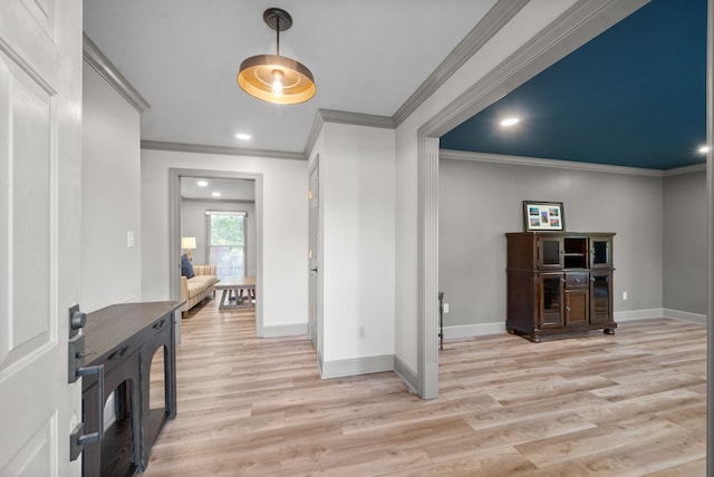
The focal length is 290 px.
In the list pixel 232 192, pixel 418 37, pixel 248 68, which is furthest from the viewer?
pixel 232 192

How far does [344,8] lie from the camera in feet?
5.09

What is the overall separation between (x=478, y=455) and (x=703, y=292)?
5272 mm

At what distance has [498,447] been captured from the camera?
5.93 ft

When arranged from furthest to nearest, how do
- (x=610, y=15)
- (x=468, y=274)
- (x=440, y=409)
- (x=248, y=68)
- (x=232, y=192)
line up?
(x=232, y=192) → (x=468, y=274) → (x=440, y=409) → (x=248, y=68) → (x=610, y=15)

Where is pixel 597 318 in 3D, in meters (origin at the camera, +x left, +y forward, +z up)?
(-3.21, 3.92, -1.06)

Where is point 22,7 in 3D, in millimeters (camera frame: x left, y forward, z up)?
(635, 559, 440)

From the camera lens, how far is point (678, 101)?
251cm

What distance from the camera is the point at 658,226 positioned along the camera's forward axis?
4883 mm

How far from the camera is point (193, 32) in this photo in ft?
5.71

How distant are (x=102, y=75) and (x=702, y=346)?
21.4 feet

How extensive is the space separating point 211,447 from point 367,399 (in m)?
1.11

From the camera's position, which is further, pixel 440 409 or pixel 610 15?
pixel 440 409

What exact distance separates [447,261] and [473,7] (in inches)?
114

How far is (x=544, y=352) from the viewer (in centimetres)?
333

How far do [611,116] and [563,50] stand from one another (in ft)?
6.87

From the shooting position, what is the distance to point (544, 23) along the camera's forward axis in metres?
1.32

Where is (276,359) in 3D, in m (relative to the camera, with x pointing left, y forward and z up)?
(0.86, 3.12, -1.28)

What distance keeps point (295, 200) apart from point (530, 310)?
3.37m

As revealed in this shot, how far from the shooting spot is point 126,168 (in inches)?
94.8

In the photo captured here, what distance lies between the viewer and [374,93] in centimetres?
240

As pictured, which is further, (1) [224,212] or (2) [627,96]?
(1) [224,212]
